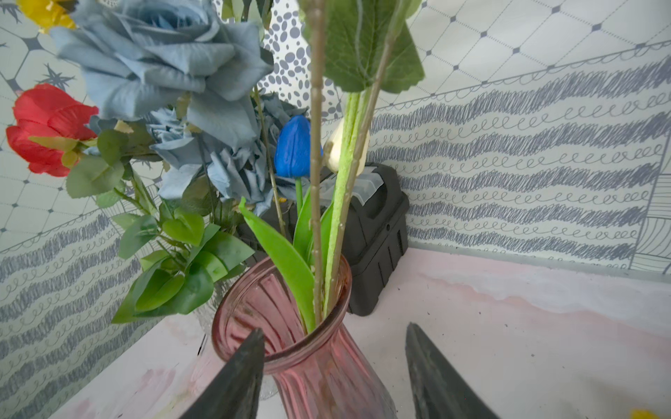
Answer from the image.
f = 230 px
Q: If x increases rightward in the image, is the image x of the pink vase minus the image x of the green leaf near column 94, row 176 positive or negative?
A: Positive.
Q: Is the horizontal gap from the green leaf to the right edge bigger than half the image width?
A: Yes.
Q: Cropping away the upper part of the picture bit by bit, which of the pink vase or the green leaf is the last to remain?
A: The pink vase.
